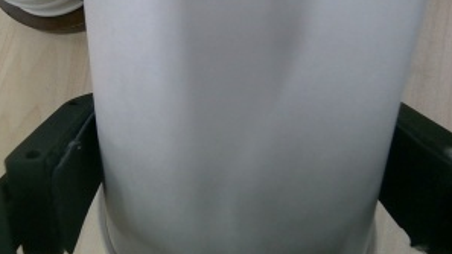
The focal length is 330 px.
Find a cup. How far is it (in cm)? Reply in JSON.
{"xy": [241, 90], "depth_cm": 5.2}
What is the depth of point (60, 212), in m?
0.06
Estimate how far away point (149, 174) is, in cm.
6.0
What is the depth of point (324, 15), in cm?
4.9
